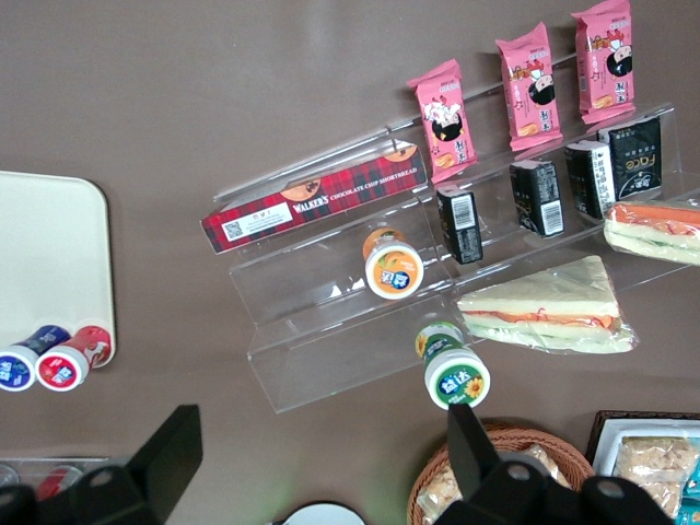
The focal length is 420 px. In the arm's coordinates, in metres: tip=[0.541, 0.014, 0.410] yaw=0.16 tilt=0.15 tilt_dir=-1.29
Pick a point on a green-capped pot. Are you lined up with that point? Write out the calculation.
Green-capped pot: at (456, 373)
Where the gripper would land: (342, 220)
Gap right in the image ≈ 0.098 m
Gap up in the image ≈ -0.099 m
Image right, in the arm's axes = (cos(yaw), sin(yaw)) = (cos(0.16), sin(0.16)) = (0.987, 0.159)
Image up, in the arm's axes = (-sin(yaw), cos(yaw)) = (-0.159, 0.987)
Move = gap right * image right + gap up * image up = 0.098 * (0.987, 0.159) + (-0.099) * (-0.159, 0.987) = (0.112, -0.082) m
New position = tip + move = (0.541, 0.014) + (0.112, -0.082) = (0.653, -0.068) m
Distance to move = sqrt(0.112^2 + (-0.082)^2) = 0.139 m
Lined up (within 0.02 m)? 0.139 >= 0.02, so no
